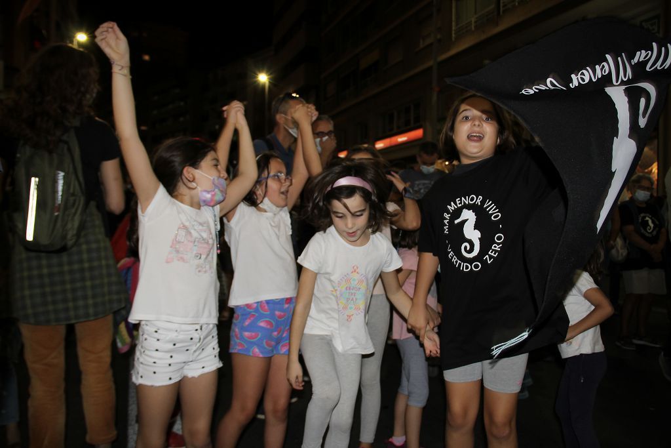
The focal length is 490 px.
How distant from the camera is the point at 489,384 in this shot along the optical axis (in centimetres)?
252

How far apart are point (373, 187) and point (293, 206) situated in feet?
2.89

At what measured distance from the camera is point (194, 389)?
2.47 metres

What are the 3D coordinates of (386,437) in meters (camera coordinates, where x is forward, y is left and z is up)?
(3.62, -0.38, -1.57)

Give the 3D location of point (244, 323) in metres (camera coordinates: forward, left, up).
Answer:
(2.80, 0.52, -0.56)

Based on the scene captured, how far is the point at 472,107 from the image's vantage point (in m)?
2.68

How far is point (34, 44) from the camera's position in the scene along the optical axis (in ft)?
45.9

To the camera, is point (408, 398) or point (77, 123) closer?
point (77, 123)

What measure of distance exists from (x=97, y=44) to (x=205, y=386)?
5.71 feet

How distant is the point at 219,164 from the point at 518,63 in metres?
1.68

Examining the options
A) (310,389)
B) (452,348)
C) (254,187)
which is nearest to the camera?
(452,348)

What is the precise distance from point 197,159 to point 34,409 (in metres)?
1.56

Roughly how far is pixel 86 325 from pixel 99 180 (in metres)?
0.79

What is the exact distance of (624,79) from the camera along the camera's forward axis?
1.90m

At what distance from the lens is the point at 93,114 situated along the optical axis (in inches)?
107

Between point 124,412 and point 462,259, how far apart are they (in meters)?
3.03

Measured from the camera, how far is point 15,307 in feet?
8.11

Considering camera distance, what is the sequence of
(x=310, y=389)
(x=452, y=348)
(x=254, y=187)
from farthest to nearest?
(x=310, y=389), (x=254, y=187), (x=452, y=348)

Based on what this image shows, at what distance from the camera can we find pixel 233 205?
9.59 feet

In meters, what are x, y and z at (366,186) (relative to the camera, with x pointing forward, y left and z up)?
(2.88, -0.18, 0.22)

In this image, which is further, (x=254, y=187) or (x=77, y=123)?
(x=254, y=187)

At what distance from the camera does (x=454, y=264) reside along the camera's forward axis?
8.60 feet
